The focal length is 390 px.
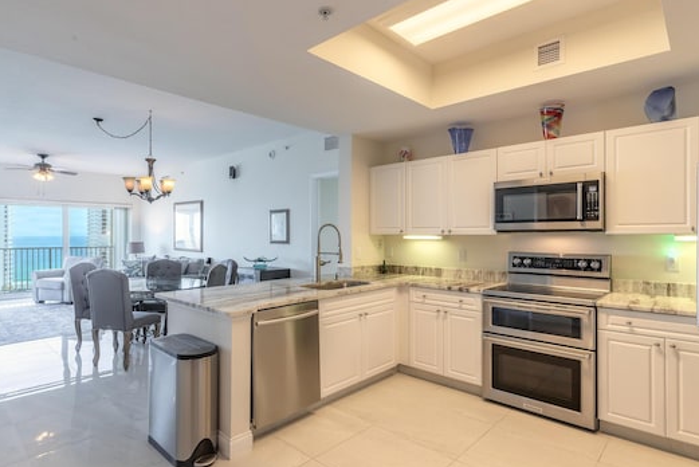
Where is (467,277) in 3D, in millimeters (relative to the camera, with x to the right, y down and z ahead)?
(1160, 434, 4009)

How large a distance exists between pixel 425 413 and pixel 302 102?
2662 millimetres

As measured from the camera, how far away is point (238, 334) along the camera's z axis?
243 centimetres

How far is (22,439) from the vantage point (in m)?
2.44

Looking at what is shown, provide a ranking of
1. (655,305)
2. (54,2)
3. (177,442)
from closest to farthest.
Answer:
(54,2) → (177,442) → (655,305)

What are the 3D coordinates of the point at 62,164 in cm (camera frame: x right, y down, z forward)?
(-589, -142, 753)

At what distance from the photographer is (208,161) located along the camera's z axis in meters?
7.55

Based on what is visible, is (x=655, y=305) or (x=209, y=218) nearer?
(x=655, y=305)

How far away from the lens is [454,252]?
4143 mm

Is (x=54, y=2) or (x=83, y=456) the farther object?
(x=83, y=456)

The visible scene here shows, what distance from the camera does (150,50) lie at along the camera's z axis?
221cm

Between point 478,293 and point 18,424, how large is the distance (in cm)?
365

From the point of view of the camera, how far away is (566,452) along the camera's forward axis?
104 inches

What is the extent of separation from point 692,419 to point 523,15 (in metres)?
2.75

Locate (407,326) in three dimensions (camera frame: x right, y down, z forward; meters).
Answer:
(0.54, 0.90, 3.83)

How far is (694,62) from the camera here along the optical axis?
2.67m

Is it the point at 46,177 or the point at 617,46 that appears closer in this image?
the point at 617,46

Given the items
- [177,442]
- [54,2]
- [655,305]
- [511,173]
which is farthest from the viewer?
[511,173]

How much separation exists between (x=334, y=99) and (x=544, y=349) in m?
2.50

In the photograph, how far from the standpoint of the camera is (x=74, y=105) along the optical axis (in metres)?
4.17

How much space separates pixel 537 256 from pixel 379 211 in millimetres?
1586

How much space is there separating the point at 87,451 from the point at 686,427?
12.2 feet

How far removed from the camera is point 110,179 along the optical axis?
353 inches
